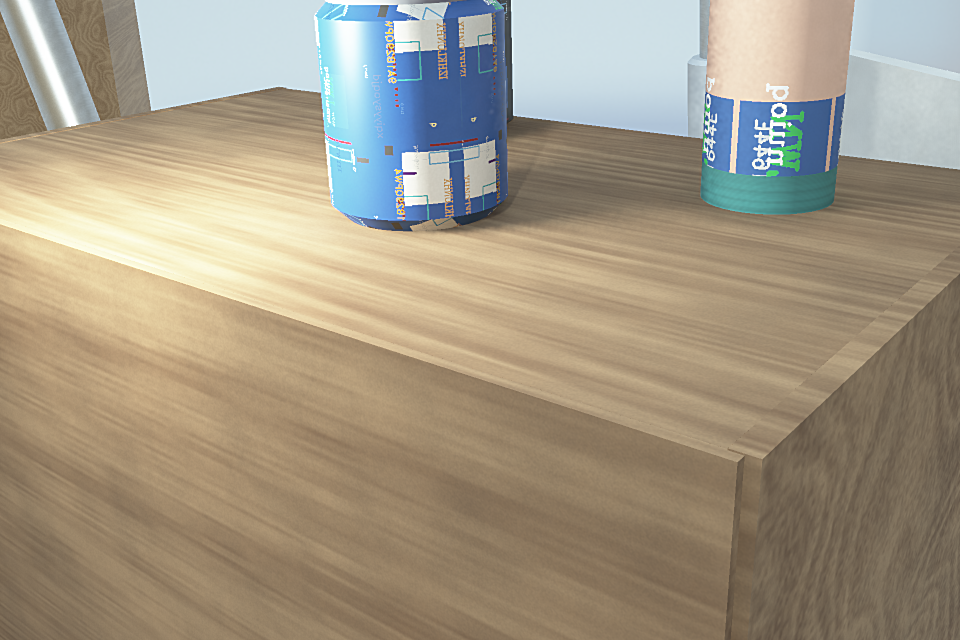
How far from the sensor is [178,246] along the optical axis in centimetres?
37.7

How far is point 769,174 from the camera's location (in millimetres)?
385

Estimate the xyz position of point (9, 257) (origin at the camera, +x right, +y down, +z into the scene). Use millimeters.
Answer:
(-193, -26, 416)

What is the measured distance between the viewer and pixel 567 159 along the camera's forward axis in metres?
0.486

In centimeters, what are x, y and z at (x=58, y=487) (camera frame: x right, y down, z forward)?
(-19.1, 7.6, 45.8)

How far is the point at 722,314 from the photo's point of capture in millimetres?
298

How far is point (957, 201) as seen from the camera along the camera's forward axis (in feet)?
1.309

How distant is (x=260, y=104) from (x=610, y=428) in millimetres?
478

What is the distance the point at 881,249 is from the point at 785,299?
0.063m

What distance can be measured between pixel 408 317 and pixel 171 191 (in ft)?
0.648

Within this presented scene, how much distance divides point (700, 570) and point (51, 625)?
405 mm

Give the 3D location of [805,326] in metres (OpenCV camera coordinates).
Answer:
(0.092, 0.002, 0.288)

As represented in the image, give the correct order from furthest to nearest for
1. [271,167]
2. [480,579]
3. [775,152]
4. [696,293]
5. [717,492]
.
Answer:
[271,167], [775,152], [696,293], [480,579], [717,492]

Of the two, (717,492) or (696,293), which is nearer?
(717,492)

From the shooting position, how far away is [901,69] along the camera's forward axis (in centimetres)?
77.0

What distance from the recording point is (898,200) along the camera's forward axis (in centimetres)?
40.3

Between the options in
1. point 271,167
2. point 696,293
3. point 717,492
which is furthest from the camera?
point 271,167

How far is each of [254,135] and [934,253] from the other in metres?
0.364

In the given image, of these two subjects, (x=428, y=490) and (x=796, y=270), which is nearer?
(x=428, y=490)

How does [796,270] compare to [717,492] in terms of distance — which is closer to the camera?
[717,492]

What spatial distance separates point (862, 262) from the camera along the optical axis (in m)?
0.336

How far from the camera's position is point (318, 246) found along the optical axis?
1.218 feet

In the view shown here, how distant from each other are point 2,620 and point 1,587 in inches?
1.14
